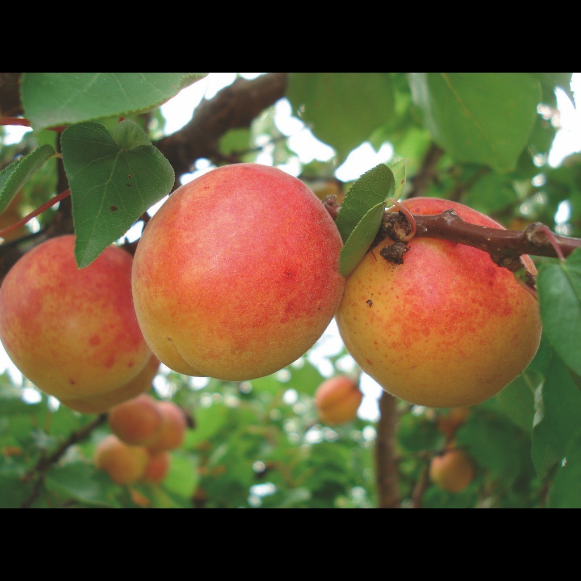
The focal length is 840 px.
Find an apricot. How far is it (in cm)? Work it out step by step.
Location: (237, 273)
Opposite edges: (171, 367), (301, 182)
Size in pixels = √((301 − 171)² + (367 − 182)²) = 226 px
Real size ≈ 5.1 cm
Distance from the camera = focal length × real size ÷ size in pixels = 840 × 5.1 ÷ 226 = 19.0 cm
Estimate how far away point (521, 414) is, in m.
0.229
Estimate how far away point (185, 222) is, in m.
0.189
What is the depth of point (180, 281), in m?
0.186
